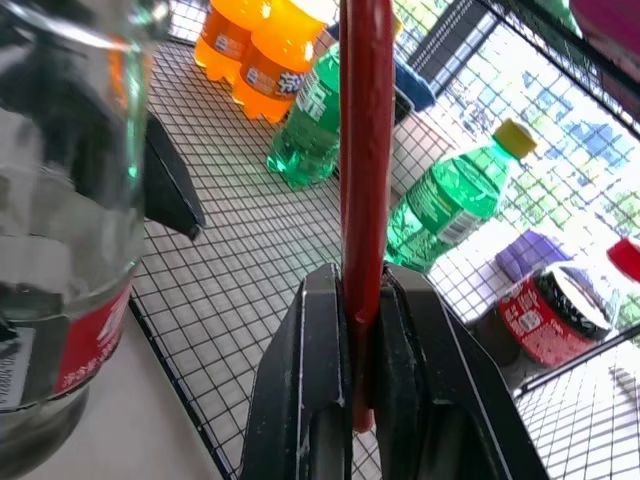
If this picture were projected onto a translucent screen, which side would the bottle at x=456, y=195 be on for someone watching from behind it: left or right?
left

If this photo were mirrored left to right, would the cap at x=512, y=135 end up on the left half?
yes

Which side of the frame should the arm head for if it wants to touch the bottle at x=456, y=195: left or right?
right

